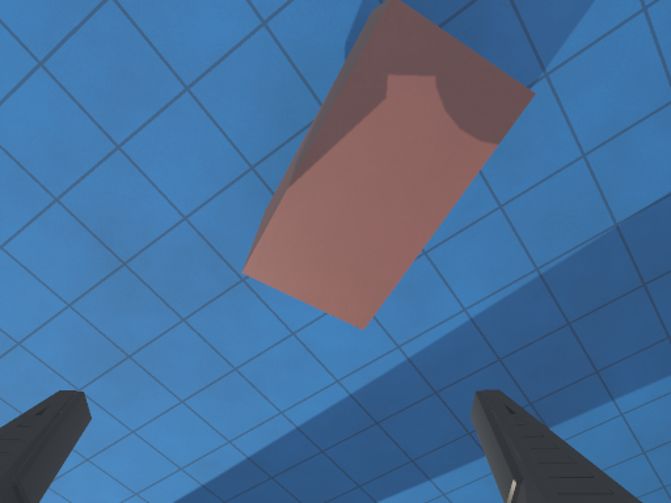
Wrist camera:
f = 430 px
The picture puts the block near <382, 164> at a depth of 116 millimeters.
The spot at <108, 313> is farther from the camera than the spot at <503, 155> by 29 millimeters.
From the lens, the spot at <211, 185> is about 172 millimeters away.
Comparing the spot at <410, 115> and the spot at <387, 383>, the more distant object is the spot at <387, 383>.
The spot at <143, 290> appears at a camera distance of 192 millimeters.
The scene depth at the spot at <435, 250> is 186 millimeters.
